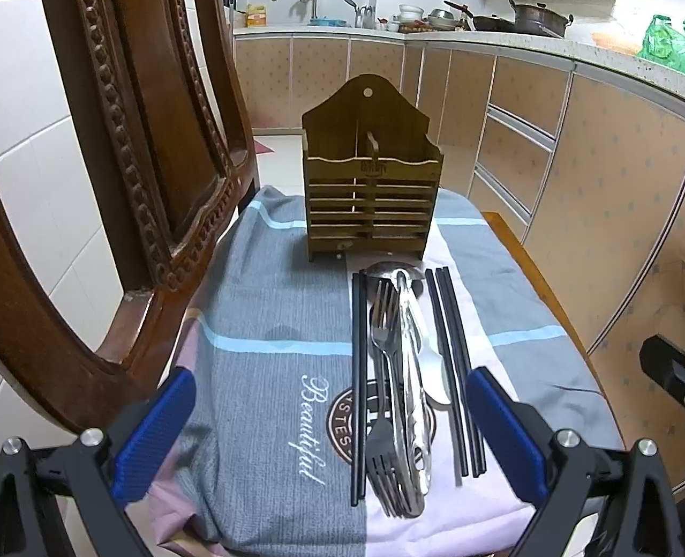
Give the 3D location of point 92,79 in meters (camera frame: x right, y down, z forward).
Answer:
(-0.144, -0.116, 0.123)

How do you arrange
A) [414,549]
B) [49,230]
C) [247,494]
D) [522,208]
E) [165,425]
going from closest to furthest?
1. [165,425]
2. [414,549]
3. [247,494]
4. [49,230]
5. [522,208]

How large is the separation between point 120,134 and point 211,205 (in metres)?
0.139

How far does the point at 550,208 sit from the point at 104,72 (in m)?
0.936

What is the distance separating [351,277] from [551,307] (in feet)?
0.811

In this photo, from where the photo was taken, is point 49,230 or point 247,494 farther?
point 49,230

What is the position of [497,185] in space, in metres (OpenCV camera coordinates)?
(0.531, -0.314, 1.007)

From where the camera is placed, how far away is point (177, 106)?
22.6 centimetres

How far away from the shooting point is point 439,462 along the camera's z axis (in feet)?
0.666

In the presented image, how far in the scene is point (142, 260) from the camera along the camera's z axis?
0.606ft

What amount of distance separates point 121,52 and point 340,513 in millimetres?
341

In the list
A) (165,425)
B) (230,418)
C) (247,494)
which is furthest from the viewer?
(230,418)

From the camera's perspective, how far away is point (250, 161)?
0.411 metres

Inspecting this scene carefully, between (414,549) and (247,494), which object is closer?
(414,549)

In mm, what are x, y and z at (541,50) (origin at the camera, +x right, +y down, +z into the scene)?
(559, -622, 619)

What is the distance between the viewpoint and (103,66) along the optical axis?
0.127m

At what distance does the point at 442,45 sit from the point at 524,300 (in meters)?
1.511

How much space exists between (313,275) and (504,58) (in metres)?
1.037

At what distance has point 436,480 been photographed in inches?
7.57

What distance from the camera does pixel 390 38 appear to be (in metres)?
1.742

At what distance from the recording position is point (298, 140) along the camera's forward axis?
6.790 ft

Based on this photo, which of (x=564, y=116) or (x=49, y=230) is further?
(x=564, y=116)

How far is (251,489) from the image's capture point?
18.4cm
